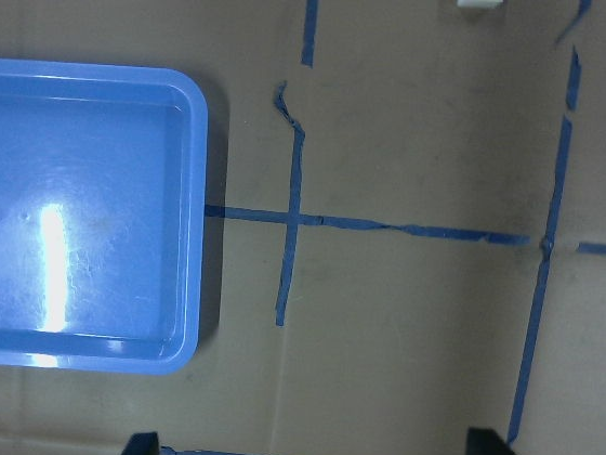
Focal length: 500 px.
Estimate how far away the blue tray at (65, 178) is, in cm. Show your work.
Physical span ≈ 26.3 cm
Edge pixels: (53, 366), (67, 63)
Span in the image = √((67 - 53)² + (366 - 63)²) = 303 px
Distance from the camera = focal length × physical span / span in the image = 500 × 26.3 / 303 = 43.4 cm
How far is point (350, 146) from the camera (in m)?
0.455
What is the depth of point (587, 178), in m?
0.459
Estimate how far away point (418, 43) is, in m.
0.442
